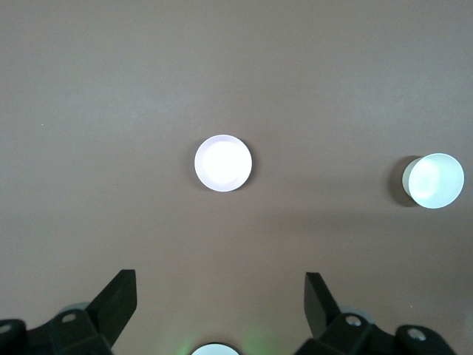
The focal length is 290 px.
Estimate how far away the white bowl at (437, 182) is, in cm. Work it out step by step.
Physical size ≈ 11.6 cm
Edge pixels: (425, 156), (442, 207)
Size in the image = √((442 − 425)² + (207 − 156)²) = 54 px
Depth = focal length × physical size ÷ size in the image = 290 × 11.6 ÷ 54 = 62.3 cm
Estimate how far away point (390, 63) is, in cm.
61.8
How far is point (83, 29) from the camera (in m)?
0.61
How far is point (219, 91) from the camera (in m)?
0.63
